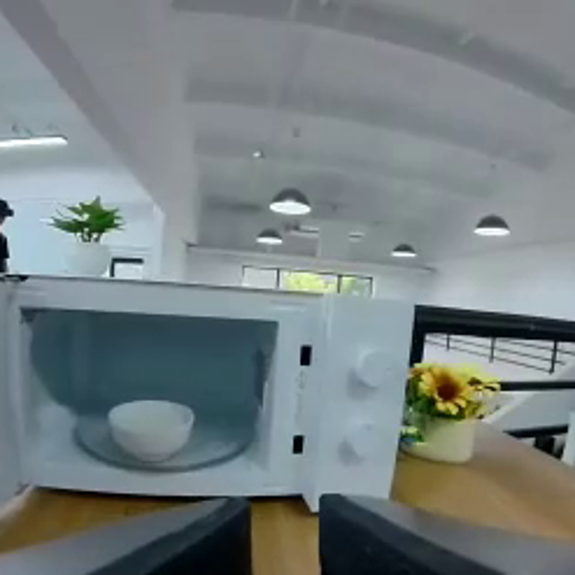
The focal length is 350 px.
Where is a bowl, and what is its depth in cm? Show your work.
Location: (150, 431)
Edge pixels: (112, 431), (189, 431)
Size in the image = 189 - 112 = 77 px
Real size ≈ 8.8 cm
Distance = focal length × real size / size in the image = 350 × 8.8 / 77 = 40.0 cm
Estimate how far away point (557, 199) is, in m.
4.703
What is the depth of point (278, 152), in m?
4.875
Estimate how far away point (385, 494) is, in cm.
38.9
